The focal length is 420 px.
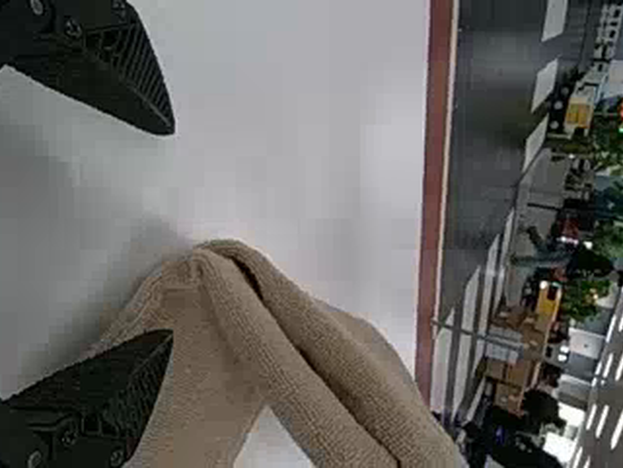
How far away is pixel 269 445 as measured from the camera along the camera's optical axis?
0.372m

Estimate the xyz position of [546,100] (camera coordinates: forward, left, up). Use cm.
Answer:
(660.5, -383.3, 218.0)

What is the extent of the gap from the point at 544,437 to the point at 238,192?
31.044 feet

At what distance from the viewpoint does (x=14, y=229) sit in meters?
0.178

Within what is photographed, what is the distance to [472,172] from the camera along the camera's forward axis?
383.9 cm

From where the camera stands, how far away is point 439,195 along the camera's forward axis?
3183 millimetres

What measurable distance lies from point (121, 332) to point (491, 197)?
5030 millimetres

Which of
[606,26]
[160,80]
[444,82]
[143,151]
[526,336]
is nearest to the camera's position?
[160,80]

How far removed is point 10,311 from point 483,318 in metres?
6.367

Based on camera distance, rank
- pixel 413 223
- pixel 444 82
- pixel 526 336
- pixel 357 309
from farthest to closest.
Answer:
pixel 526 336 > pixel 444 82 > pixel 413 223 > pixel 357 309

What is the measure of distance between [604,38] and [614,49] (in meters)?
0.315

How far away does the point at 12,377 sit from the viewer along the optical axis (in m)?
0.189

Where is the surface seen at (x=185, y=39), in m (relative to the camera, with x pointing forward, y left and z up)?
(0.222, 0.065, 0.101)

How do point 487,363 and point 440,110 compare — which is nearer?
point 440,110

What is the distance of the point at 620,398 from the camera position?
6898mm

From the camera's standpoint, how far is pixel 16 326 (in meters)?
0.186

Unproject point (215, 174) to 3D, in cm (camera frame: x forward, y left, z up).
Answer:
(25.8, 5.7, 3.6)

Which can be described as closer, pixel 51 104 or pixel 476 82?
pixel 51 104

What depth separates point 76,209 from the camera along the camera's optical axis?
196 millimetres

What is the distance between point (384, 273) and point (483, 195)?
425.3 centimetres

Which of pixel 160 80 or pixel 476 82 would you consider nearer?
pixel 160 80

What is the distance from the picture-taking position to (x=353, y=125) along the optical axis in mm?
375

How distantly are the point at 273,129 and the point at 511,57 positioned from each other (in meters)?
4.661
